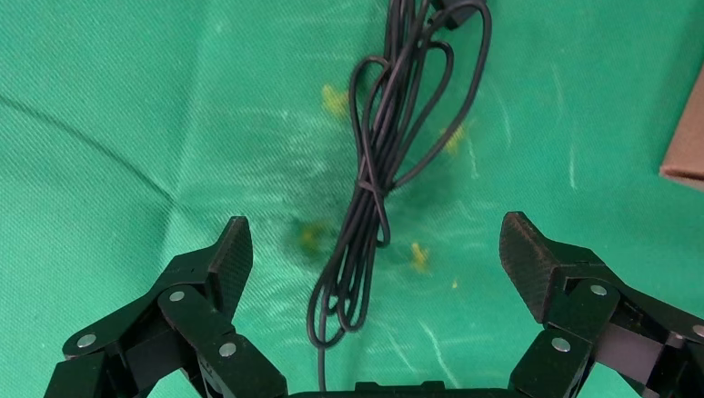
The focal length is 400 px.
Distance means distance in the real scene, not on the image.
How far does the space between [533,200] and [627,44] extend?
0.088 meters

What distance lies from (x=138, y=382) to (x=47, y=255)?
8.4cm

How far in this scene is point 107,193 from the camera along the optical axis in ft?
0.479

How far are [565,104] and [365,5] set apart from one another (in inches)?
4.23

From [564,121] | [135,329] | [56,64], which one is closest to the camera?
[135,329]

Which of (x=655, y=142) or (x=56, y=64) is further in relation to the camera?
(x=655, y=142)

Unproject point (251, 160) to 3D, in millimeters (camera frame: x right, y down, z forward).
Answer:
(-40, -15, 158)

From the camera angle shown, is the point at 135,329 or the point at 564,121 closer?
the point at 135,329

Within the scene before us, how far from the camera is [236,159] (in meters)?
0.156

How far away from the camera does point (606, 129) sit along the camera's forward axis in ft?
0.657

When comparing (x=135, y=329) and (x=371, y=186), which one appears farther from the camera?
(x=371, y=186)

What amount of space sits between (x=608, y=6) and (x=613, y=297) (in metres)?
0.156

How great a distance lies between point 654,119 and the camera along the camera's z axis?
20.7cm

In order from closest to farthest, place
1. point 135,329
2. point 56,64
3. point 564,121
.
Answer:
point 135,329
point 56,64
point 564,121

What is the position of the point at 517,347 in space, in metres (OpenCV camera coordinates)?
(0.090, 0.081, 0.214)

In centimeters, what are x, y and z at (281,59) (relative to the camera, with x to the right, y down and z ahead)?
(-2.7, -5.4, 15.3)

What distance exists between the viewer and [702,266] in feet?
0.775

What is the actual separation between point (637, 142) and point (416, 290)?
0.141m

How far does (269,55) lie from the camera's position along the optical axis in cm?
15.2

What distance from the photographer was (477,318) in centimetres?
20.3

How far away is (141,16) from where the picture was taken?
138 millimetres

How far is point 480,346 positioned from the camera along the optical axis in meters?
0.207

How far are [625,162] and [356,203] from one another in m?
0.150
